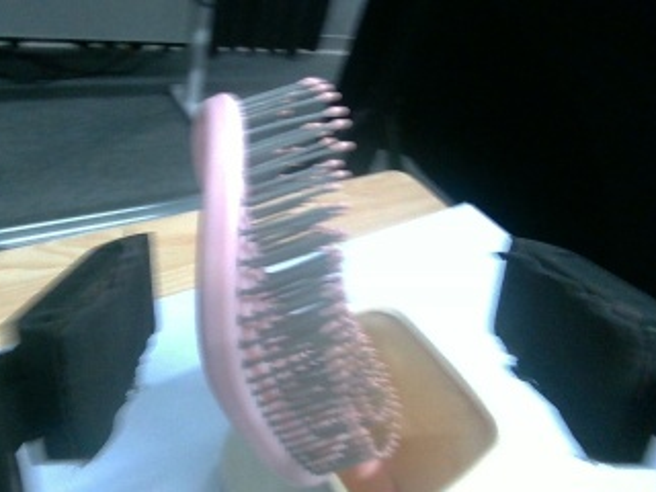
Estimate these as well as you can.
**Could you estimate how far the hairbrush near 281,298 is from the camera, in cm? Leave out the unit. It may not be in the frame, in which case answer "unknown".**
9

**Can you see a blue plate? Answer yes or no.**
no

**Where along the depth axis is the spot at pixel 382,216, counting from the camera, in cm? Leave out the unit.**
48

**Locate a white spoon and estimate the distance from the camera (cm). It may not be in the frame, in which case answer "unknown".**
unknown

